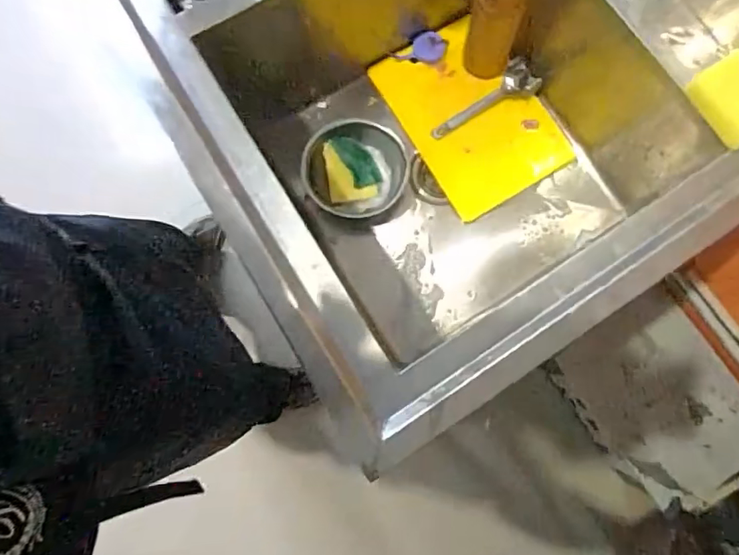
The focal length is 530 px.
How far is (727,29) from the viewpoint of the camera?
65.4 cm

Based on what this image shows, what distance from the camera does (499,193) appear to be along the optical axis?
36.93 inches

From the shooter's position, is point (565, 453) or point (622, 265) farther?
point (565, 453)

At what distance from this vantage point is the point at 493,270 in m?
0.96

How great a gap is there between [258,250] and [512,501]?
116.6 centimetres

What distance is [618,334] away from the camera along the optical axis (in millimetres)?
1234

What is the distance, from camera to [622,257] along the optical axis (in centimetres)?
59.7

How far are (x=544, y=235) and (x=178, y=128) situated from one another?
2.090 ft

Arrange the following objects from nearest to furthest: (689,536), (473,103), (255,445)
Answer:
1. (473,103)
2. (689,536)
3. (255,445)

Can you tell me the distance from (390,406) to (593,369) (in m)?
0.84

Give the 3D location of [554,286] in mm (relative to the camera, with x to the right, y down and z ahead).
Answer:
(221, 11, 618)

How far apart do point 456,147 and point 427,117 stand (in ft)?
0.27

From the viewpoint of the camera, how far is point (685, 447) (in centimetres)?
114.7

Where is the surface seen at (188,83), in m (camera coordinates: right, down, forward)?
(-0.227, -0.245, 0.671)

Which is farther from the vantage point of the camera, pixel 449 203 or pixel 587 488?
pixel 587 488

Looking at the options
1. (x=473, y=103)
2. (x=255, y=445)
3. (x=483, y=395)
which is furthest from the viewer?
(x=255, y=445)

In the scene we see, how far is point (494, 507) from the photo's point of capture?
147.2cm

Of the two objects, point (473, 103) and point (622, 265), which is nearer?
point (622, 265)

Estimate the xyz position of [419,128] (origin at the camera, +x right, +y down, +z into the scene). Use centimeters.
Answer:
(9.4, -28.1, 97.1)

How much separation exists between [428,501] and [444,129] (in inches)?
41.36

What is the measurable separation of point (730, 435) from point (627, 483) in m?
0.34

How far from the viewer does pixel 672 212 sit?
0.59m

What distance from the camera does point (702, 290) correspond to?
1.07 meters
